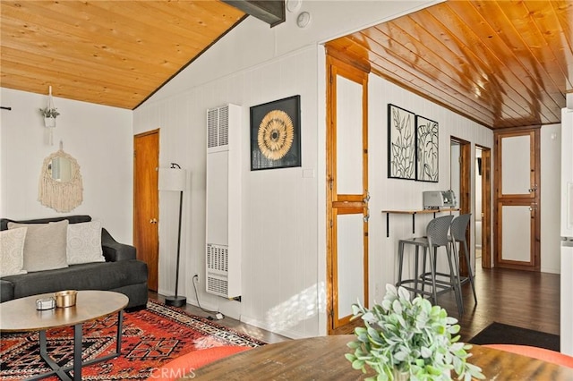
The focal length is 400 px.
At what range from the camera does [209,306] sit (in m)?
4.14

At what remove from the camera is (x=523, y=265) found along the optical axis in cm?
662

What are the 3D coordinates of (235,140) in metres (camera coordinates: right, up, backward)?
(-0.49, 0.47, -3.78)

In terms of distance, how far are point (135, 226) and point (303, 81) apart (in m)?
3.37

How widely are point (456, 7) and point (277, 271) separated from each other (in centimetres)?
239

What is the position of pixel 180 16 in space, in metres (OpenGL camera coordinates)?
(-0.97, 1.60, -3.64)

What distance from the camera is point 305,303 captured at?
3.22m

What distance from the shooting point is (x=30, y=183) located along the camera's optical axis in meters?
4.57

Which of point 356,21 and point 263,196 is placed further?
point 263,196

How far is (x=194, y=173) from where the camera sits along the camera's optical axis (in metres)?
4.42

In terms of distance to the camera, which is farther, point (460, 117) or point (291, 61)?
point (460, 117)

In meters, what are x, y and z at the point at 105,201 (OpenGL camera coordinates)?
(-2.38, -0.15, -5.21)

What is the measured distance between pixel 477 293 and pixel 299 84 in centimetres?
350

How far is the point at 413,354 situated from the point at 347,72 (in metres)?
3.04

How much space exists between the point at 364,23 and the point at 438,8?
0.52m

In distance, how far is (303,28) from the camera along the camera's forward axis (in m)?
3.29

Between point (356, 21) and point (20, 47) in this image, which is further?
point (20, 47)

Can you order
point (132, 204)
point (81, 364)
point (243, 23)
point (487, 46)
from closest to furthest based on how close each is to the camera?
1. point (81, 364)
2. point (487, 46)
3. point (243, 23)
4. point (132, 204)

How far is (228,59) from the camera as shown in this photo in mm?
4008

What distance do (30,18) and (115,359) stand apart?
288cm

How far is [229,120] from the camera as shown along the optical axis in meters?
3.75

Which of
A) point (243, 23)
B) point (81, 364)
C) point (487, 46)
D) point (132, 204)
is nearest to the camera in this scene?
point (81, 364)

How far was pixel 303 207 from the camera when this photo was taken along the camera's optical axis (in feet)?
10.7
